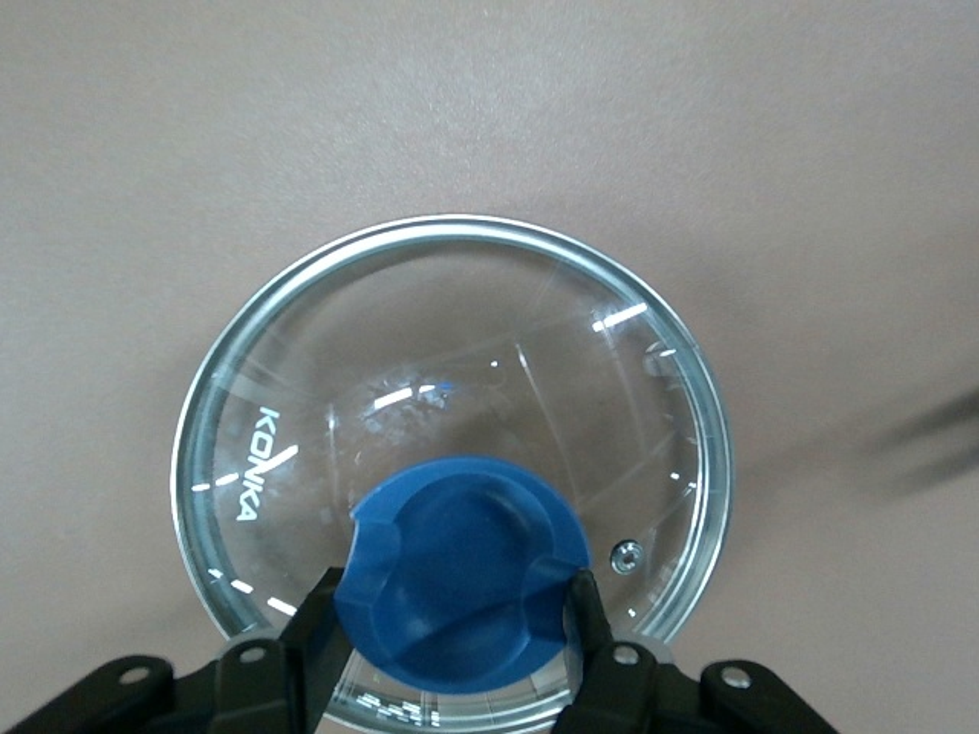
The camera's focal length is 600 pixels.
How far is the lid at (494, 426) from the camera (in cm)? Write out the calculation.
Physical size: about 16.3 cm
Endpoints: (181, 423), (726, 429)
Size in pixels = sqrt((726 - 181)^2 + (429 - 423)^2) = 545 px
Depth = focal length * physical size / size in pixels = 600 * 16.3 / 545 = 17.9 cm
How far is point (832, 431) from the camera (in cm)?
21.8
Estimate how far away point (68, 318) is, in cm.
19.4
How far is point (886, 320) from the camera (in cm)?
21.0
